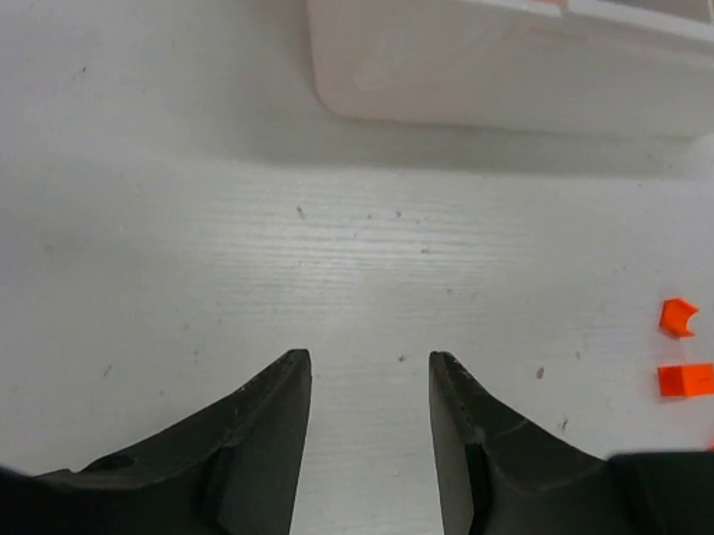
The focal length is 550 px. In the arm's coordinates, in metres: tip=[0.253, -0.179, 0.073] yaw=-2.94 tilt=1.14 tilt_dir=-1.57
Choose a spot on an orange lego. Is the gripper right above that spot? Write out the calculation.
Orange lego: pixel (680, 379)
Where the gripper would land: (313, 379)
Error right in the image ≈ 0.185 m
Error up in the image ≈ 0.002 m
Image right, in the arm's axes = (cos(yaw), sin(yaw)) = (cos(-2.94), sin(-2.94)) = (-0.980, -0.200)
Image up, in the arm's axes = (-sin(yaw), cos(yaw)) = (0.200, -0.980)
Move = error right · image right + error up · image up = 0.185 · (-0.980, -0.200) + 0.002 · (0.200, -0.980) = (-0.181, -0.039) m
Goal = tip + move = (0.253, -0.179) + (-0.181, -0.039) = (0.072, -0.218) m
Distance to move = √((-0.181)² + (-0.039)²) = 0.185 m
Lined up (within 0.02 m)? 0.185 ≥ 0.02, so no
